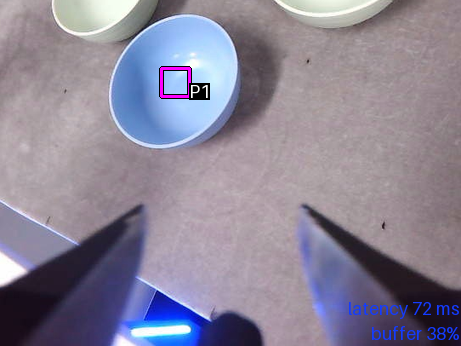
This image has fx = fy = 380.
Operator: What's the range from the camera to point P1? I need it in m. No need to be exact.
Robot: Looks like 0.42 m.
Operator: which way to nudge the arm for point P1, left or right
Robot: My answer: left.
